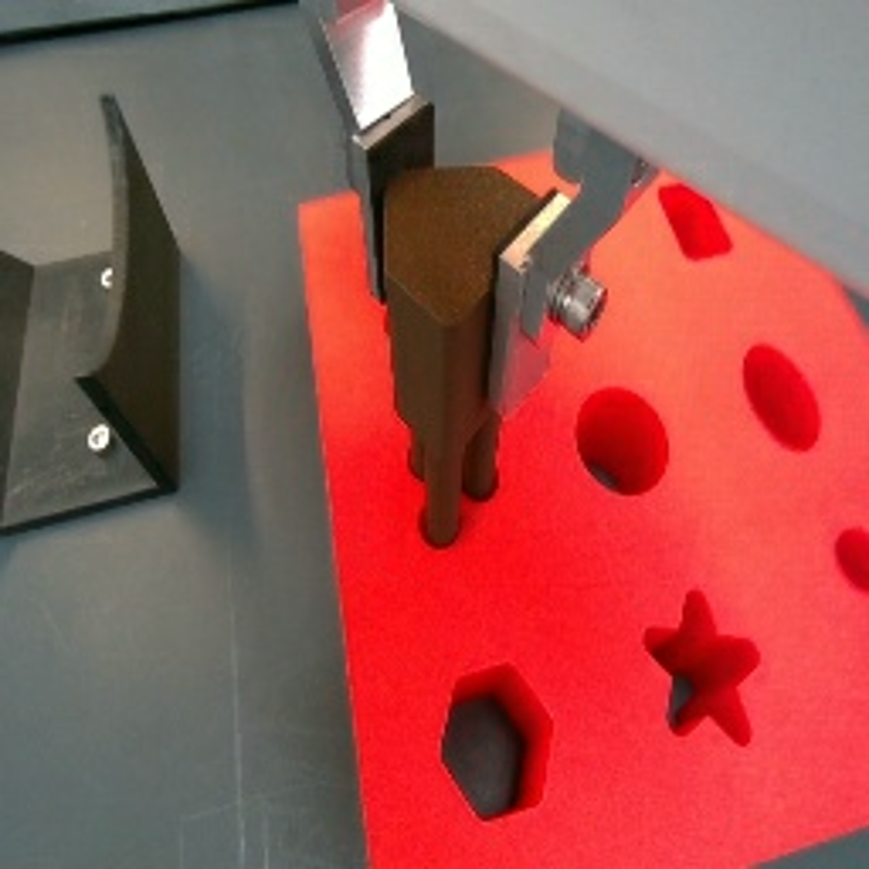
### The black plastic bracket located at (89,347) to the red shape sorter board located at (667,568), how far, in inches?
11.0 inches.

